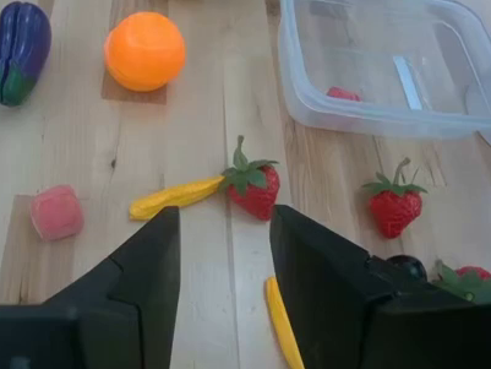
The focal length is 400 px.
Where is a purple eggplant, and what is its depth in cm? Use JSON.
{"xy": [22, 25], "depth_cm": 25.4}
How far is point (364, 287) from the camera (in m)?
0.063
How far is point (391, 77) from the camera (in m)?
0.346
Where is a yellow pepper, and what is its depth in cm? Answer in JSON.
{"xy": [180, 196], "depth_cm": 24.8}
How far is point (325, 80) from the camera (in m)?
0.329
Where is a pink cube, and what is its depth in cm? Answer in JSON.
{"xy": [55, 209], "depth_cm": 21.5}
